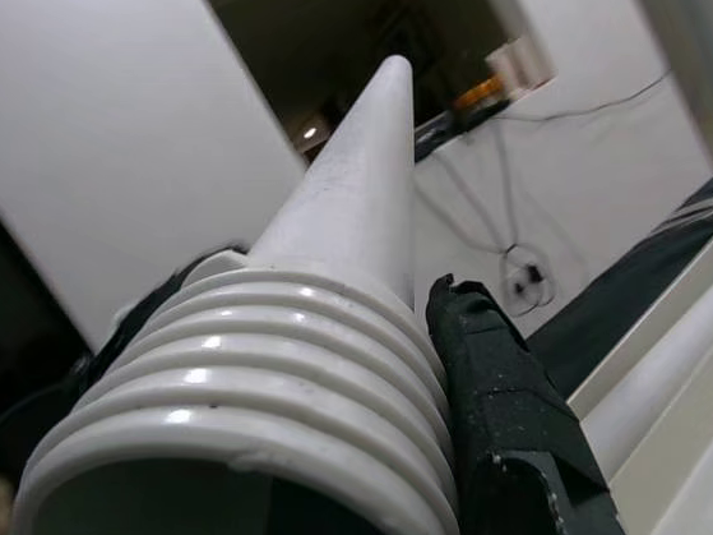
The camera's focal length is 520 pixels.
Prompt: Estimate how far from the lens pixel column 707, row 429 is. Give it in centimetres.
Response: 23.0cm.

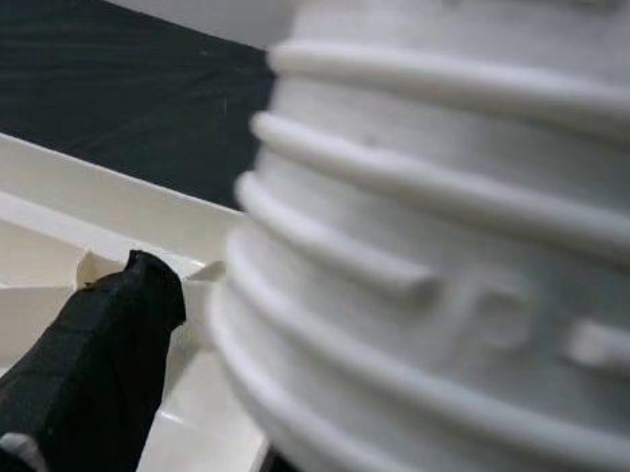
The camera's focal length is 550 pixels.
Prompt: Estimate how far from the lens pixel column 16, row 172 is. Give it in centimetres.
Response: 25.5cm.

